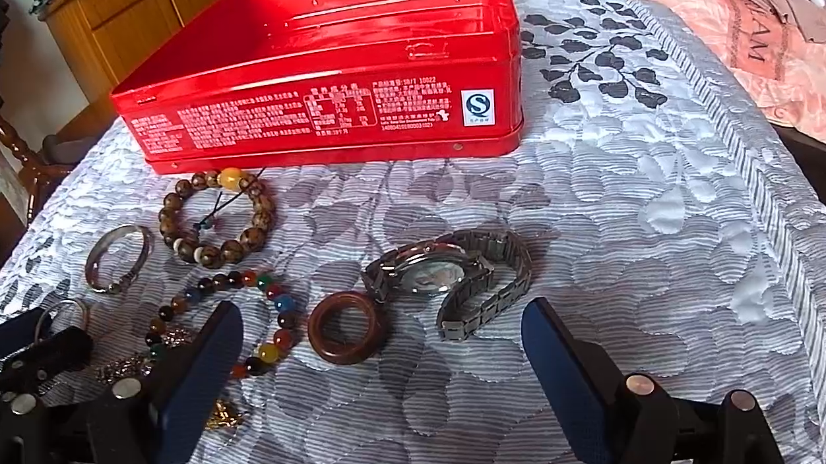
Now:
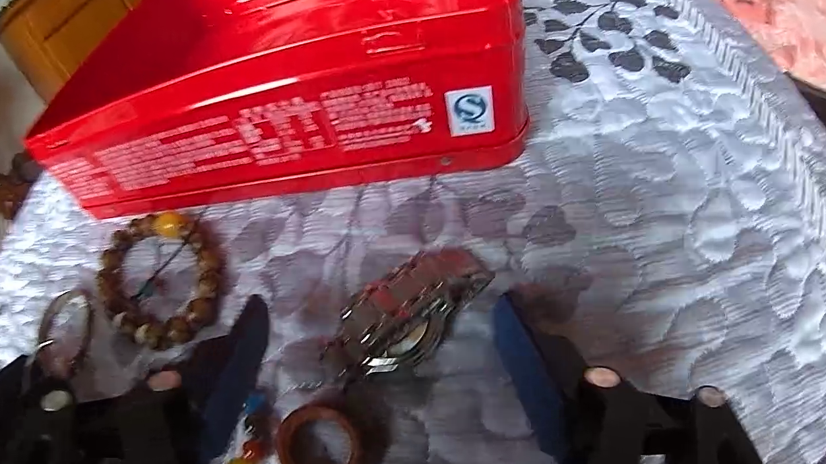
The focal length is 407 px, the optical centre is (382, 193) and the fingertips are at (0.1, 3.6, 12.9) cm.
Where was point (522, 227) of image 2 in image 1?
[510, 195]
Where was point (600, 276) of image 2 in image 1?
[567, 233]
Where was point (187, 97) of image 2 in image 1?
[265, 74]
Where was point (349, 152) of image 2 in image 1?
[386, 131]
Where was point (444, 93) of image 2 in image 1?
[460, 91]
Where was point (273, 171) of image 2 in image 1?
[325, 141]
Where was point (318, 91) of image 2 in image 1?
[370, 80]
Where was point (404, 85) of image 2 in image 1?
[432, 82]
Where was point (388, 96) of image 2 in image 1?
[419, 90]
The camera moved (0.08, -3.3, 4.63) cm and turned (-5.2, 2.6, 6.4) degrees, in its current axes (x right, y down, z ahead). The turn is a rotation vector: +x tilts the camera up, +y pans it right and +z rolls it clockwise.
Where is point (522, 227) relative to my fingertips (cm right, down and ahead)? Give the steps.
In image 1: (510, 195)
Lens distortion: small
With the camera's turn undone = (510, 195) rotated by (5.2, -2.6, -6.4) degrees = (488, 145)
Disparity in y = 145 - 227 = -82 px
Pixels from centre = 145 - 193 = -48 px
Depth = (focal length * move down - pixels from centre * move ahead) / disparity = (407 * (-3.3) - (-48) * 4.63) / (-82) = (-1343.1 - (-222.24)) / (-82) = -1120.86 / (-82) = 13.7 cm
Right of the camera ≈ 4.9 cm
Down from the camera ≈ 1.2 cm
From the fingertips = (right, down, depth) - fingertips = (4.9, 1.2, 13.7) - (0.1, 3.6, 12.9) = (4.8, -2.4, 0.8) cm
Between the fingers? no
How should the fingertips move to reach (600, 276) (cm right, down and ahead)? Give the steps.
In image 1: (567, 233)
Lens distortion: too large to triangulate
Depth ≈ 11.6 cm
Right of the camera ≈ 7.0 cm
Down from the camera ≈ 2.7 cm
From the fingertips = (right, down, depth) - fingertips = (7.0, 2.7, 11.6) - (0.1, 3.6, 12.9) = (6.9, -0.9, -1.3) cm
Between the fingers? no
